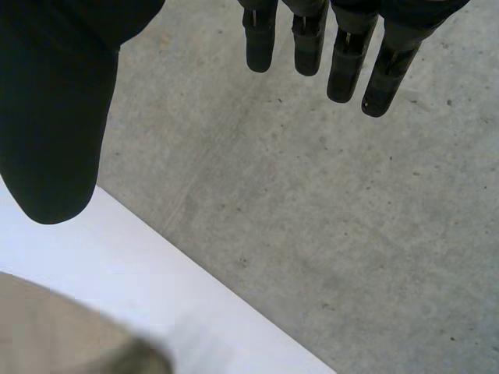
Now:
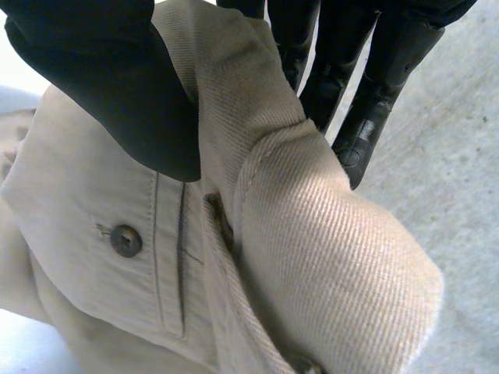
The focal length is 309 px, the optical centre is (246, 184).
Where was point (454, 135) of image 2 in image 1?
[263, 118]
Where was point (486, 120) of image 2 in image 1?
[281, 101]
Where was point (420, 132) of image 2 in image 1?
[238, 120]
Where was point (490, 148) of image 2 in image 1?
[288, 122]
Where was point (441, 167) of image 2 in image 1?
[260, 145]
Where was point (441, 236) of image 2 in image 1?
[275, 202]
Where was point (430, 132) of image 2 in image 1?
[245, 118]
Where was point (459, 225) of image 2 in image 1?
[285, 190]
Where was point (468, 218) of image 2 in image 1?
[289, 182]
